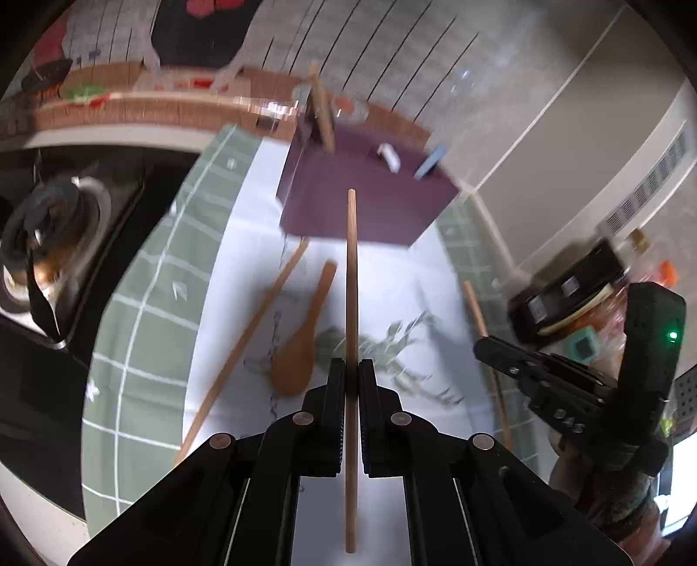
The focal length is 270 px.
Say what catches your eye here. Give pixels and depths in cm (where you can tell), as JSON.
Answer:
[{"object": "purple organizer box", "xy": [362, 204]}, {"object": "black box", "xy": [566, 292], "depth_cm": 28.3}, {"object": "long wooden chopstick", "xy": [350, 278], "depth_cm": 14.4}, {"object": "kettle", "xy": [48, 226]}, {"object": "wooden shelf", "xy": [130, 100]}, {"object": "wooden utensil", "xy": [323, 113]}]

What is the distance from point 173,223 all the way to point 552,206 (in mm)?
476

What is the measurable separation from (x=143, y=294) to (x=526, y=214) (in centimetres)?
49.1

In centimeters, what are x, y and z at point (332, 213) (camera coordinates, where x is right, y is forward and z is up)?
(-1.7, 25.1, 7.8)

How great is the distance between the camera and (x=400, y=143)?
27.7 centimetres

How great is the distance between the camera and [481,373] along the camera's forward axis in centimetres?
28.6

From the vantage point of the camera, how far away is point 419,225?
1.023ft

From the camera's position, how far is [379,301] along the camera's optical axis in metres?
0.279

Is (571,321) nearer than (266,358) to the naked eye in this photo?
No

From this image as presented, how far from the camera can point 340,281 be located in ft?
0.887

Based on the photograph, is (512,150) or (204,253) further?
(512,150)

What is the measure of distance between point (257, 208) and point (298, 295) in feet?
0.375

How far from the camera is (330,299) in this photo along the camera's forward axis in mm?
255

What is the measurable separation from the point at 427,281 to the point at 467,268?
9.7 centimetres

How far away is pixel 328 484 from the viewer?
16.3 centimetres

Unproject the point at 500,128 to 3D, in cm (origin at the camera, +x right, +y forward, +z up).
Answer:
(25.7, 34.0, 28.3)

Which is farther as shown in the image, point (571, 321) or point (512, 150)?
point (512, 150)

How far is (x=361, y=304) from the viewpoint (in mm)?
268
